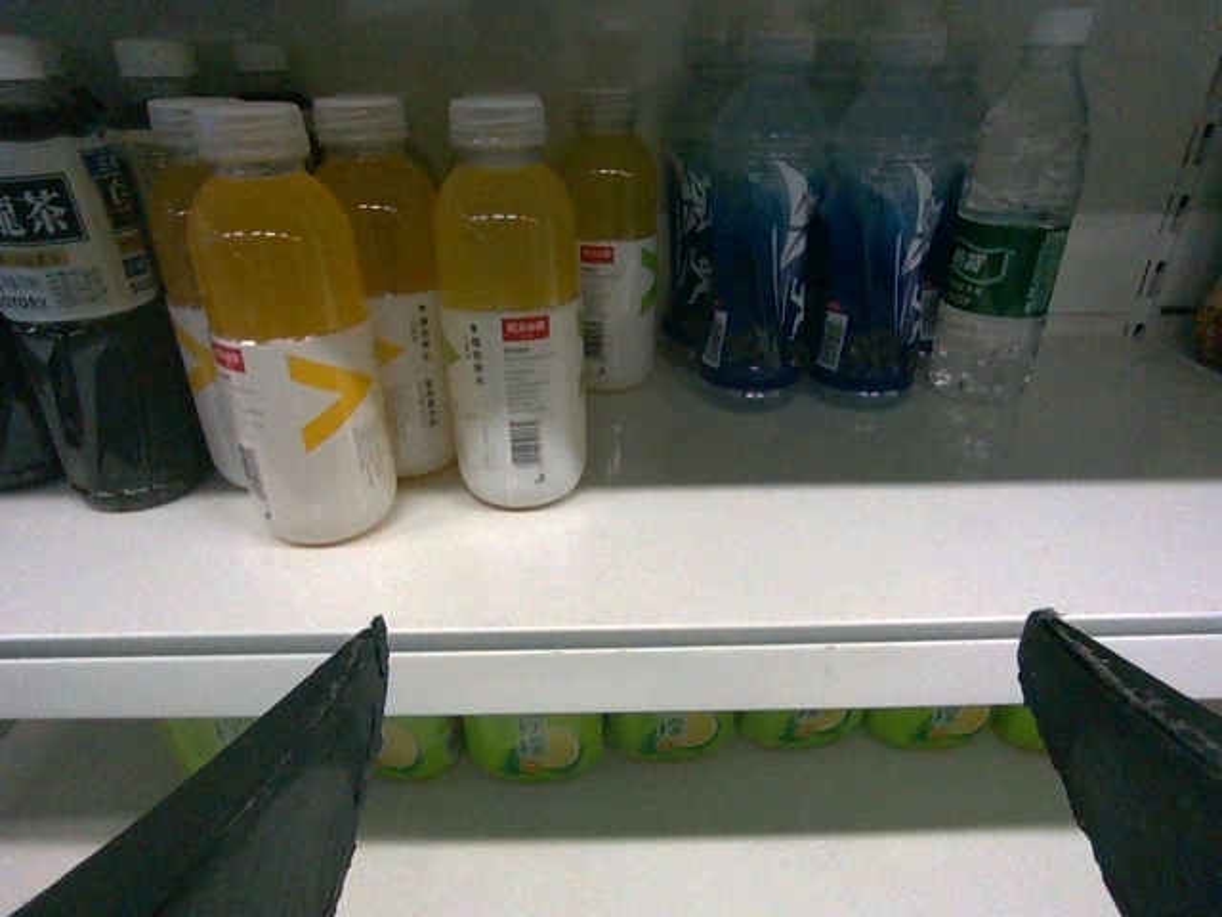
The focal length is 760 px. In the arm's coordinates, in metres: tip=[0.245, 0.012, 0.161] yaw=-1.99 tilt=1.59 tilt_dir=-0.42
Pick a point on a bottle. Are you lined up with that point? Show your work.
Bottle: at (506, 234)
Where the gripper would land if it went straight down: below the picture
Error right in the picture: about -0.064 m
Error up in the picture: about 0.256 m
Picture right, in the arm's axes = (cos(yaw), sin(yaw)) = (cos(-1.99), sin(-1.99)) = (-0.407, -0.913)
Picture up, in the arm's axes = (-sin(yaw), cos(yaw)) = (0.913, -0.407)
Move = error right * picture right + error up * picture up = -0.064 * (-0.407, -0.913) + 0.256 * (0.913, -0.407) = (0.260, -0.046) m
Target = tip + move = (0.245, 0.012) + (0.260, -0.046) = (0.505, -0.034) m
Length of the move = sqrt(0.260^2 + (-0.046)^2) = 0.264 m
Lined up (within 0.02 m)? 0.264 >= 0.02, so no
